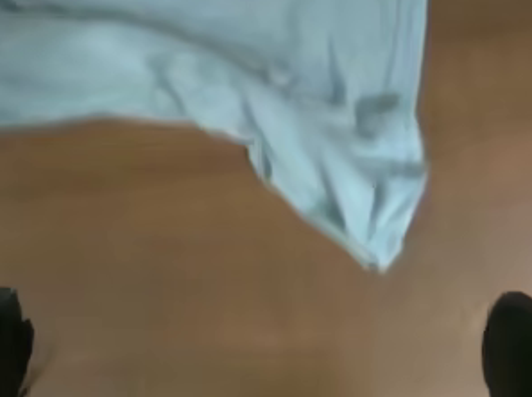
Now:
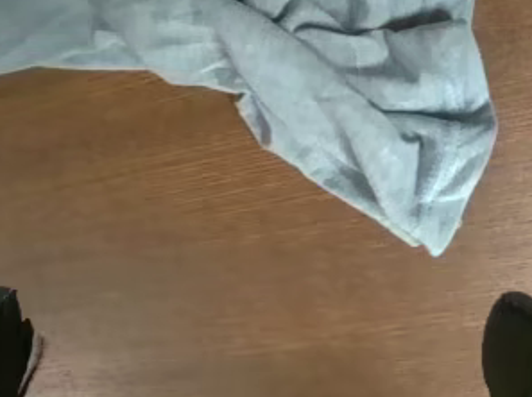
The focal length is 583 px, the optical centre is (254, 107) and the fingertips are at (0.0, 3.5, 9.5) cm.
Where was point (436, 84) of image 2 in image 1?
[388, 144]
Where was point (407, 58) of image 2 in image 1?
[370, 125]
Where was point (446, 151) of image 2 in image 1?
[393, 190]
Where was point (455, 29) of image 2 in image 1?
[403, 108]
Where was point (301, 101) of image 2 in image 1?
[297, 148]
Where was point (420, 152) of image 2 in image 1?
[376, 190]
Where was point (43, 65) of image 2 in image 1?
[111, 110]
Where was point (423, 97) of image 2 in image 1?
[380, 152]
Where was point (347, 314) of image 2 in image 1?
[312, 315]
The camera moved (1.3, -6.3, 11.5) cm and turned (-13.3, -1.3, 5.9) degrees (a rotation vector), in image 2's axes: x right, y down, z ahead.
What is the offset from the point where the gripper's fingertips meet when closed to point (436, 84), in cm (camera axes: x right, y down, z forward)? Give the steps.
In image 1: (388, 144)
Lens distortion: small
Without the rotation = (388, 144) rotated by (13.3, 1.3, -5.9) degrees = (400, -7)
Shift in y = -7 − 84 = -91 px
Pixels from centre = -7 − 107 = -114 px
Depth = (focal length × move down − pixels from centre × move ahead) / shift = (583 × (-6.3) − (-114) × 11.5) / (-91) = (-3672.9 − (-1311)) / (-91) = -2361.9 / (-91) = 26.0 cm
Right of the camera = (x − centre x) × depth / focal length = (436 − 254) × 26.0 / 583 = 8.1 cm
Down from the camera = (y − centre y) × depth / focal length = (84 − 107) × 26.0 / 583 = -1.0 cm
Offset = (right, down, depth) − fingertips = (8.1, -1.0, 26.0) − (0.0, 3.5, 9.5) = (8.1, -4.5, 16.5) cm
Is that point where the fingertips would close? no
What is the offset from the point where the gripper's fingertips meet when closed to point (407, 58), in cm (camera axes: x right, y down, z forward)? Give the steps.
In image 1: (370, 125)
Lens distortion: small
Without the rotation = (370, 125) rotated by (13.3, 1.3, -5.9) degrees = (381, -25)
Shift in y = -25 − 58 = -83 px
Pixels from centre = -25 − 107 = -132 px
Depth = (focal length × move down − pixels from centre × move ahead) / shift = (583 × (-6.3) − (-132) × 11.5) / (-83) = (-3672.9 − (-1518)) / (-83) = -2154.9 / (-83) = 26.0 cm
Right of the camera = (x − centre x) × depth / focal length = (407 − 254) × 26.0 / 583 = 6.8 cm
Down from the camera = (y − centre y) × depth / focal length = (58 − 107) × 26.0 / 583 = -2.2 cm
Offset = (right, down, depth) − fingertips = (6.8, -2.2, 26.0) − (0.0, 3.5, 9.5) = (6.8, -5.7, 16.5) cm
Is that point where the fingertips would close? no
